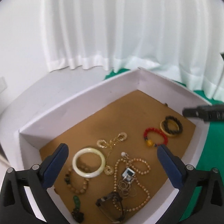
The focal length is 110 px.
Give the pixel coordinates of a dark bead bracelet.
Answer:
[173, 125]

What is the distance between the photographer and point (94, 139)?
0.921ft

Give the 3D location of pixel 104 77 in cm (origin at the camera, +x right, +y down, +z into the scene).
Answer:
(-4.4, -19.7, 57.9)

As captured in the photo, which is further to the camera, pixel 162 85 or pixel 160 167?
pixel 162 85

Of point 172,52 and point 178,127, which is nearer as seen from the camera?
point 178,127

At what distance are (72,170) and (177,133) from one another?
30.4cm

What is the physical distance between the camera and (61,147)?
9.2 centimetres

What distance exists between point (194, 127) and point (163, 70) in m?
0.359

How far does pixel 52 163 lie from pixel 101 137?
21.6 centimetres

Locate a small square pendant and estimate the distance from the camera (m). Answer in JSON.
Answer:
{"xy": [128, 174], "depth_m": 0.199}

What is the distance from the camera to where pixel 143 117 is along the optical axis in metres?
0.329

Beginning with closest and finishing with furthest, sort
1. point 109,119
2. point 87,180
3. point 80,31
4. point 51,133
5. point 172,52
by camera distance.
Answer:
point 87,180 → point 51,133 → point 109,119 → point 172,52 → point 80,31

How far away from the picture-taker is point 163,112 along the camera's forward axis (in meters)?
0.342

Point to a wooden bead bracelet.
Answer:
(77, 181)

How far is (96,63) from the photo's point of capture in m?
0.695

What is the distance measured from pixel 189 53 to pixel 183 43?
2.36 inches

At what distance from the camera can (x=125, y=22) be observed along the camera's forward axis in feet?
1.270

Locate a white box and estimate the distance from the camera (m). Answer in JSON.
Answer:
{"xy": [78, 101], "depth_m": 0.283}

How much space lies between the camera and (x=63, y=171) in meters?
0.213

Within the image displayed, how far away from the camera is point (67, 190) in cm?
17.7

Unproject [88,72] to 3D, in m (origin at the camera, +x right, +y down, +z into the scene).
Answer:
(-0.153, -0.258, 0.648)
